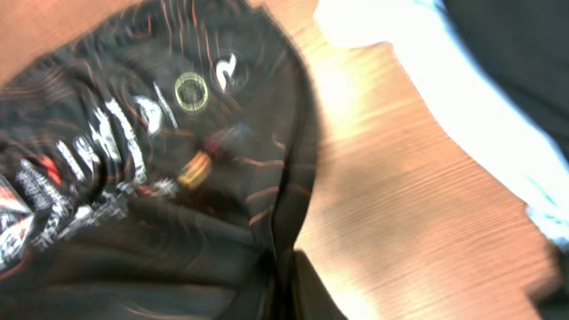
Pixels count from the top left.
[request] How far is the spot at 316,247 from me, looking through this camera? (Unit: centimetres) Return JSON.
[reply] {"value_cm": 32.4}
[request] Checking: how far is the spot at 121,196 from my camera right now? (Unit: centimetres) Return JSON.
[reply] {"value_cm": 35.4}
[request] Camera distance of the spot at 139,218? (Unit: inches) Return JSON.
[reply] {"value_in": 13.8}
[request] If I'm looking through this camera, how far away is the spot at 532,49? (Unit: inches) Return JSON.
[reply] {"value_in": 9.7}
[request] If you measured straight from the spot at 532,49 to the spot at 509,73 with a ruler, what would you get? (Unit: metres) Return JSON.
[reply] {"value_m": 0.023}
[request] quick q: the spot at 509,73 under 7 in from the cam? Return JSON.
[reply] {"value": false}
